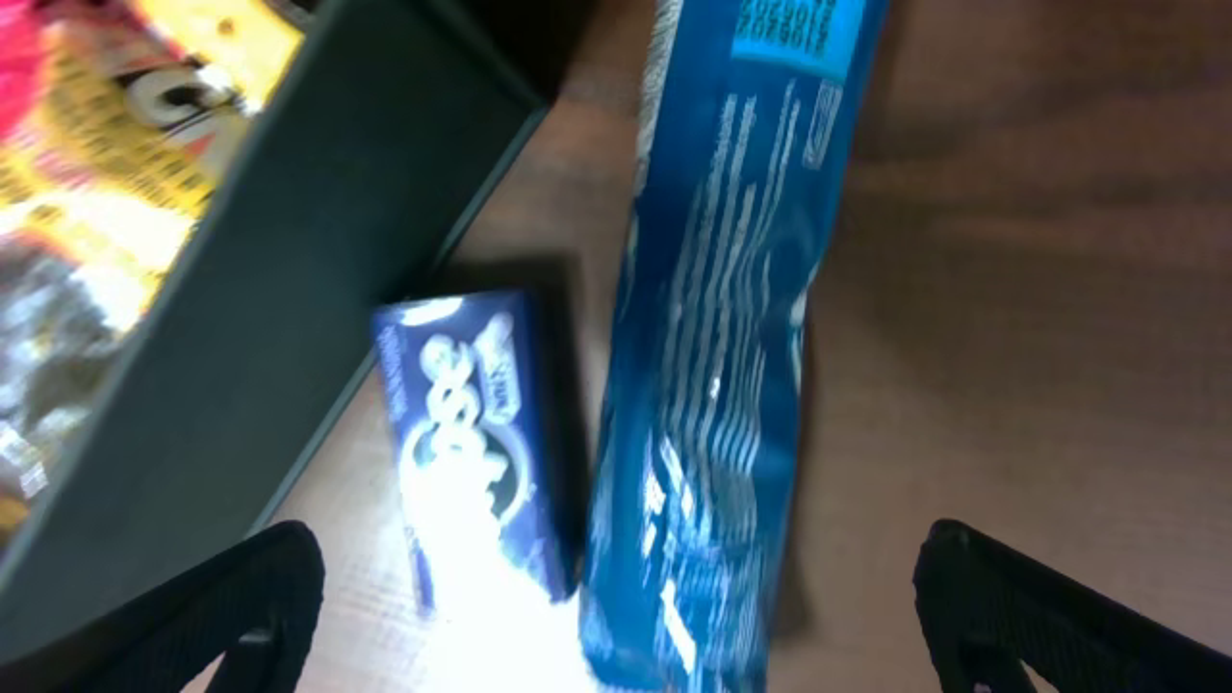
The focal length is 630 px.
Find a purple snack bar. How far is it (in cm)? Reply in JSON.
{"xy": [455, 343], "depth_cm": 14.2}
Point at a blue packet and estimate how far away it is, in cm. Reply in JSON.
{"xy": [759, 64], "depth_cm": 10.6}
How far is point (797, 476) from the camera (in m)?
0.157
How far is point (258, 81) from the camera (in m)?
0.135
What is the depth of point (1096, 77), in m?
0.136
